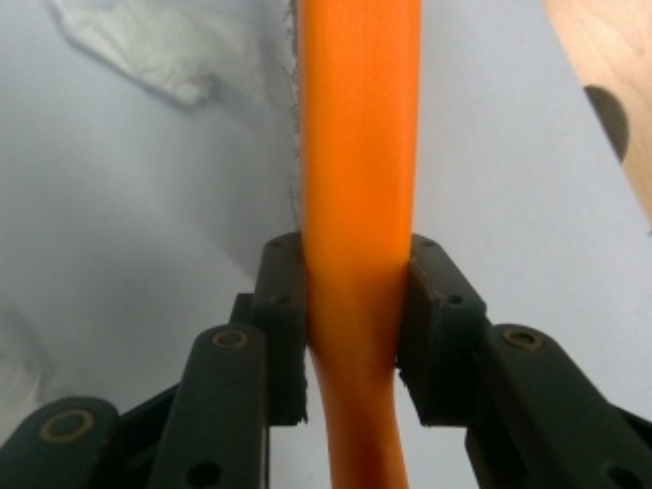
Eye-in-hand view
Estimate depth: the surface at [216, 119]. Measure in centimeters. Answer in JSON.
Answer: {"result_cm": 15.6}
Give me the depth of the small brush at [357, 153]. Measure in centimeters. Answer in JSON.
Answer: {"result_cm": 8.3}
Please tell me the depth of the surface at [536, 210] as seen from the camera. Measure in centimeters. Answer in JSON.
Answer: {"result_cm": 20.3}
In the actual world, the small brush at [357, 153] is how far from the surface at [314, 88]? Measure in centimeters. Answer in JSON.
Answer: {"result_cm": 1.4}
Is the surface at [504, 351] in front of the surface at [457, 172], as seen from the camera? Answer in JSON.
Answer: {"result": true}
